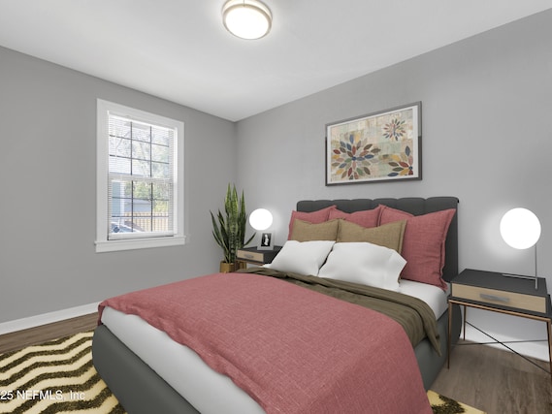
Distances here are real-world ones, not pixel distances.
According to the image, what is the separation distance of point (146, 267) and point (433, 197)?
344cm

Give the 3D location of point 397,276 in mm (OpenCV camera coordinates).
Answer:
(894, 514, 1980)

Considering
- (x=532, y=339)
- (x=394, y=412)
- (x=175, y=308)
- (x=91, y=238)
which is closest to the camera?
(x=394, y=412)

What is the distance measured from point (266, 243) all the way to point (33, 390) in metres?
2.53

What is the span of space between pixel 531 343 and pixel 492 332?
24 cm

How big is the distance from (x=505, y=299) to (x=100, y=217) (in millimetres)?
3833

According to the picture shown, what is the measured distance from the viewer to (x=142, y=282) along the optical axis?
3.59 m

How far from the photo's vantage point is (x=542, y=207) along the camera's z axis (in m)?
1.97

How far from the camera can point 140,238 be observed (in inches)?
141

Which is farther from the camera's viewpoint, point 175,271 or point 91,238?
point 175,271

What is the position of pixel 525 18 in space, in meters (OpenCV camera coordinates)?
(1.96, -1.47, 2.07)

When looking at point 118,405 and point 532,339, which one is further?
point 532,339

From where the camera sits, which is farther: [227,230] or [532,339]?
[227,230]

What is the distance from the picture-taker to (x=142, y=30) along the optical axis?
7.68ft

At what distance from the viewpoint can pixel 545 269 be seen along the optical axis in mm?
1956

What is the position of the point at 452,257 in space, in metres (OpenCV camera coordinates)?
(1.52, 0.43, 2.29)

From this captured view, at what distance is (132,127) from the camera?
3596 millimetres

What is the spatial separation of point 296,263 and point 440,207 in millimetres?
1355

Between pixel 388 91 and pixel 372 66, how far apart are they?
0.32m

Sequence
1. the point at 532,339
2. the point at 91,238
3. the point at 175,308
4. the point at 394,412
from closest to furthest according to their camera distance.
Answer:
1. the point at 394,412
2. the point at 175,308
3. the point at 532,339
4. the point at 91,238

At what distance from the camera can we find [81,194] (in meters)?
3.13

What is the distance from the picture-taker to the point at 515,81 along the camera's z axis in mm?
2092

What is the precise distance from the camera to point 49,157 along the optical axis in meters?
2.94
